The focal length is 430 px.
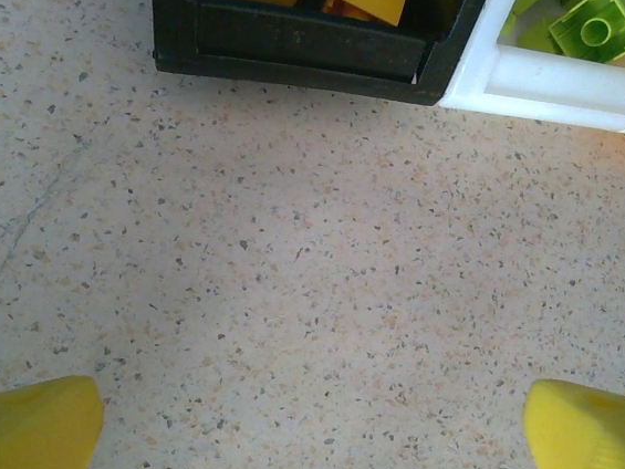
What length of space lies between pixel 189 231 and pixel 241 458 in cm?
9.6

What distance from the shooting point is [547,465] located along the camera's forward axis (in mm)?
85

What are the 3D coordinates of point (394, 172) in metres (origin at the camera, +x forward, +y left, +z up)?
(0.212, -0.040, 0.030)

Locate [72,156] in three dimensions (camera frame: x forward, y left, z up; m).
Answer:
(0.172, 0.097, 0.032)

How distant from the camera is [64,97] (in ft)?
0.573

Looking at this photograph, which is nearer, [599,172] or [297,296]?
[297,296]

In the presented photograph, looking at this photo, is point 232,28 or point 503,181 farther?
point 503,181

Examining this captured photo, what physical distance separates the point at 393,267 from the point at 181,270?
96 millimetres

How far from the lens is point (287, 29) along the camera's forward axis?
0.520 ft

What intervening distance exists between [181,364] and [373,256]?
9.7 cm

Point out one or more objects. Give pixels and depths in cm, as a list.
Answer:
- speckled table (283,254): 19.0 cm
- black plastic bin (293,51): 16.4 cm

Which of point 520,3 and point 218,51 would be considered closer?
point 218,51

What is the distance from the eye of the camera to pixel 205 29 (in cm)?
15.2

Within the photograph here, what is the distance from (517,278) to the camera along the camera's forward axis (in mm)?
223

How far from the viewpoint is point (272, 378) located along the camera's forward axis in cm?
18.1

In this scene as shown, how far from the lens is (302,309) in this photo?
0.620 ft

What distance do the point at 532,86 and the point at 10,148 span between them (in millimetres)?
221

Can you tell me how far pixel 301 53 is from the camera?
165mm
